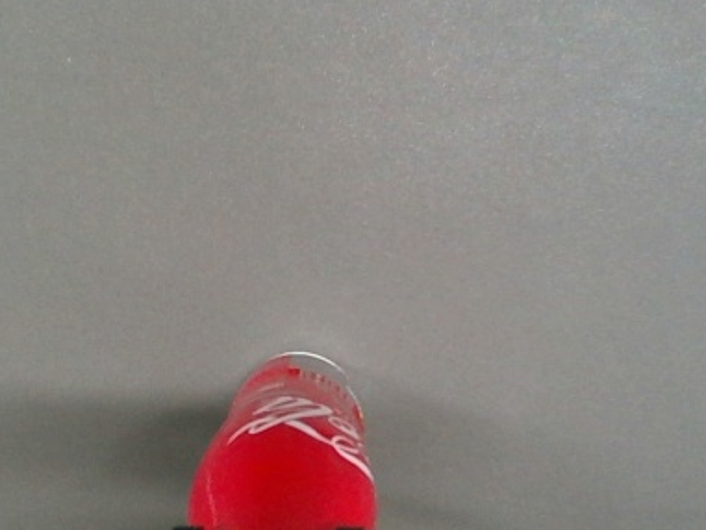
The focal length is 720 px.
How much larger is the depth of point x=143, y=214 than that of the bottle at x=280, y=454? No need to be exact. Use a full sentence.
Measured from the camera, point x=143, y=214 sits behind the bottle at x=280, y=454 by 13 centimetres.
What is the distance between the camera and point x=477, y=323? No need to be exact. Use a full sentence.
From the viewpoint of this photo, point x=477, y=323 is 29 centimetres away.
Could you check if point x=490, y=349 is closer to the camera than 70 centimetres? (yes/no)
Yes
From this vantage point, how far off is point x=403, y=414? No need to be exact. Use a full sentence.
The z-distance from the camera to point x=403, y=414 is 29 centimetres.
Depth to point x=651, y=241, please. No need to be exact. Use a full sentence.
The image puts point x=651, y=241 at a depth of 29 centimetres.
Point x=679, y=84 — depth? No need to be exact. Use a full sentence.
From where the picture was taken, point x=679, y=84 is about 29 centimetres away.
